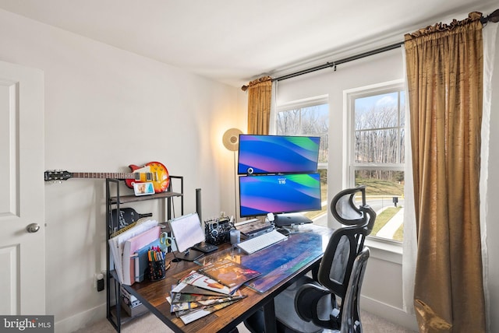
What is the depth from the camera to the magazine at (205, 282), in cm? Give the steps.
Edge pixels: (180, 284), (239, 286)
Physical size across the view ≈ 28.8 cm
Apparent size = √((239 - 180)² + (286 - 284)²) = 59 px
Focal length ≈ 240 px
Distance = focal length · physical size / apparent size = 240 · 28.8 / 59 = 117.2 cm
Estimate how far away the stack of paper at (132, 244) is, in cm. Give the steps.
Edge pixels: (155, 220), (119, 282)
Physical size across the view ≈ 35.5 cm
Apparent size = √((155 - 119)² + (282 - 220)²) = 72 px
Distance = focal length · physical size / apparent size = 240 · 35.5 / 72 = 118.3 cm
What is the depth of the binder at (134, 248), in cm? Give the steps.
Edge pixels: (157, 225), (123, 284)
Physical size across the view ≈ 33.5 cm
Apparent size = √((157 - 123)² + (284 - 225)²) = 68 px
Distance = focal length · physical size / apparent size = 240 · 33.5 / 68 = 118.2 cm
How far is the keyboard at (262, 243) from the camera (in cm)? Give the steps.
Edge pixels: (242, 250), (281, 233)
Physical size across the view ≈ 31.5 cm
Apparent size = √((281 - 242)² + (250 - 233)²) = 43 px
Distance = focal length · physical size / apparent size = 240 · 31.5 / 43 = 175.8 cm
